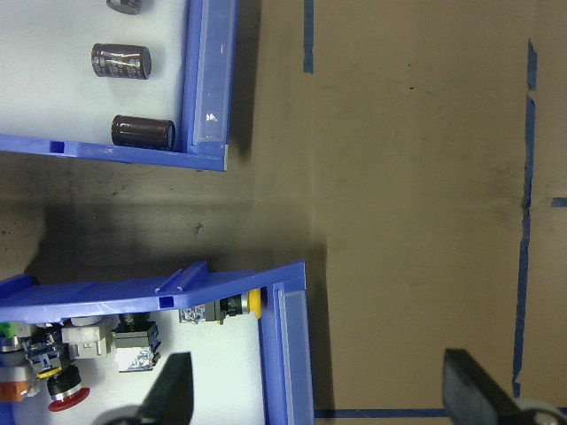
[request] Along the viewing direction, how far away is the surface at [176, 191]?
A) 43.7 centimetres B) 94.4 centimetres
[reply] A)
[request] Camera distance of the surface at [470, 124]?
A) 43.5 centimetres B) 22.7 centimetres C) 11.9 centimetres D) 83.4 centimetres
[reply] A)
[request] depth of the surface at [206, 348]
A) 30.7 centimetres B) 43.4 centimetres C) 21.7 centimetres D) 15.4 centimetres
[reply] B)
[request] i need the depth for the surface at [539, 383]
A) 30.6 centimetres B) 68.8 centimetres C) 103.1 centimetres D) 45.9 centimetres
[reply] D)
